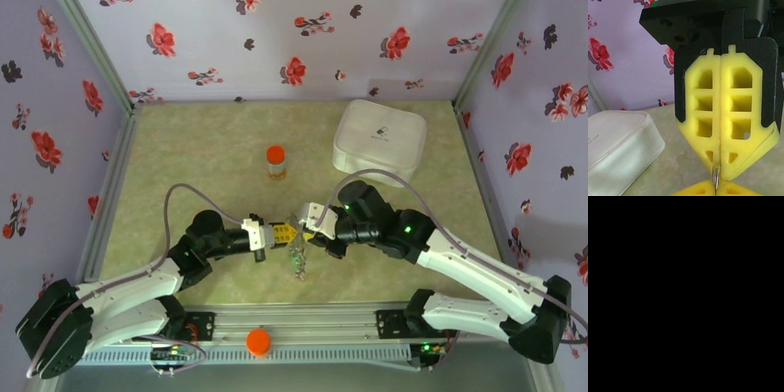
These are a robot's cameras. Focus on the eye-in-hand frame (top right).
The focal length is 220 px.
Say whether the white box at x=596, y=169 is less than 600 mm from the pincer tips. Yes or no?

Yes.

